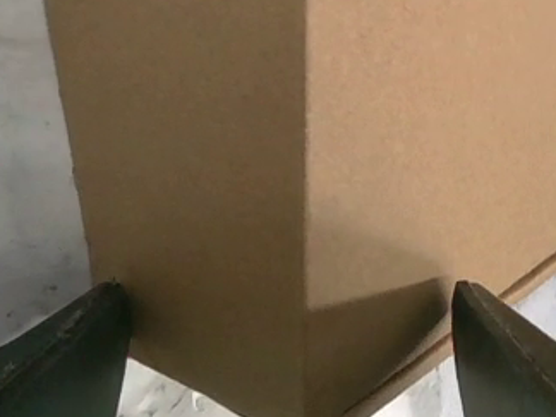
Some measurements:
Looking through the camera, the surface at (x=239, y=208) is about 12.2 cm away.
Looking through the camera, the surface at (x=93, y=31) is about 13.0 cm away.
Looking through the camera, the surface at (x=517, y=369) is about 9.7 cm away.
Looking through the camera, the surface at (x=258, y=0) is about 10.5 cm away.
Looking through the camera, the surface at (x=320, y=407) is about 13.3 cm away.
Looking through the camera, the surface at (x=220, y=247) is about 12.8 cm away.
